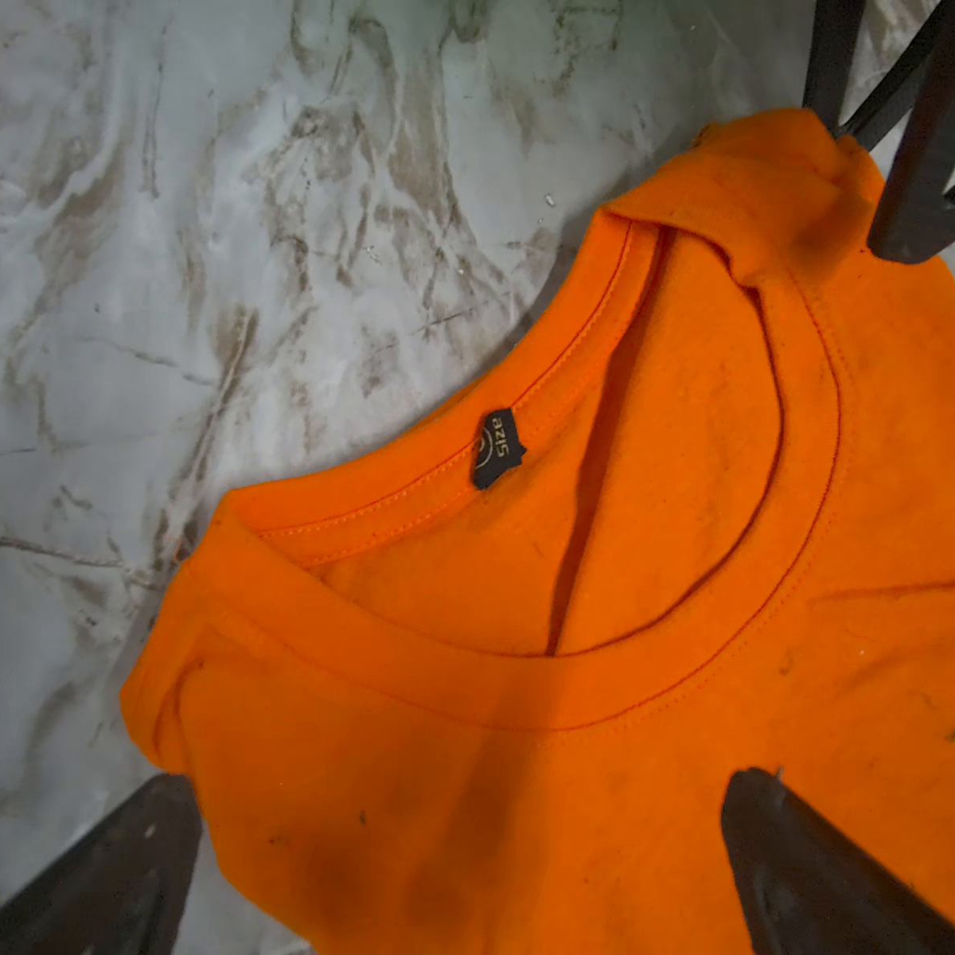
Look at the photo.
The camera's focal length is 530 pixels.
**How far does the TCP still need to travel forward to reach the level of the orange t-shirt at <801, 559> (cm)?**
6.3 cm

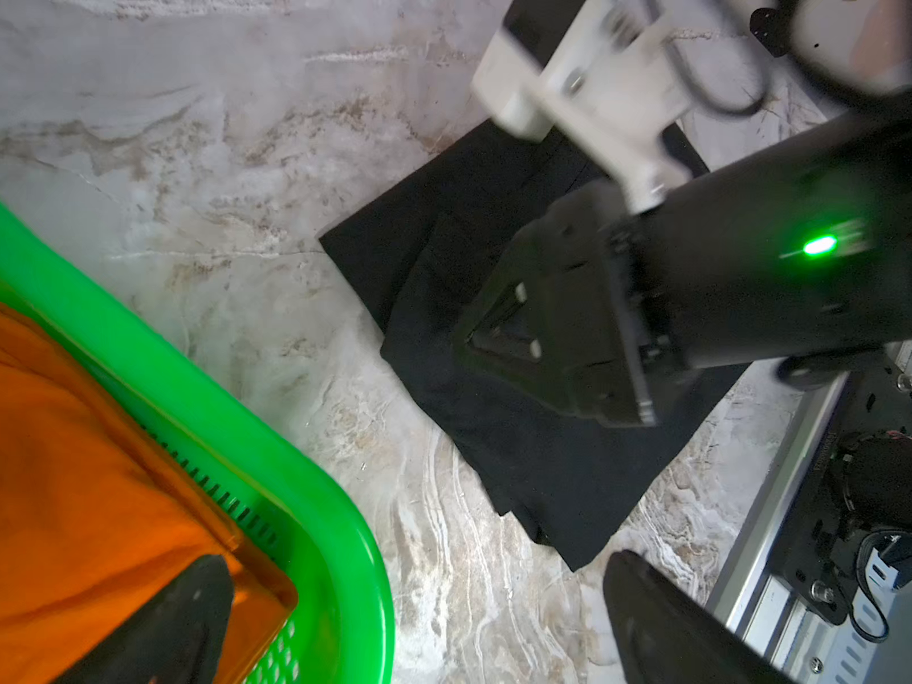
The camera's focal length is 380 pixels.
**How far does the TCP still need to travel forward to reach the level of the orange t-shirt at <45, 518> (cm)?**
5.6 cm

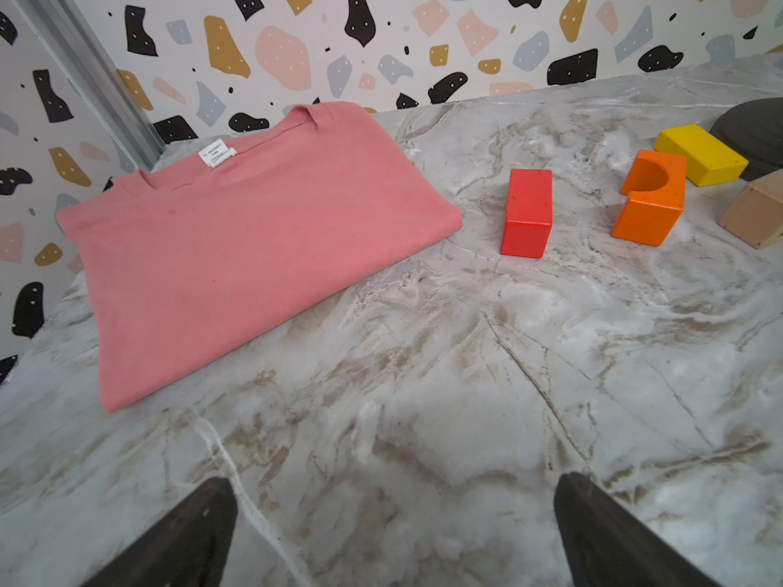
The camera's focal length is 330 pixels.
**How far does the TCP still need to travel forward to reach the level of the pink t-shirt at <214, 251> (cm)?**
18.7 cm

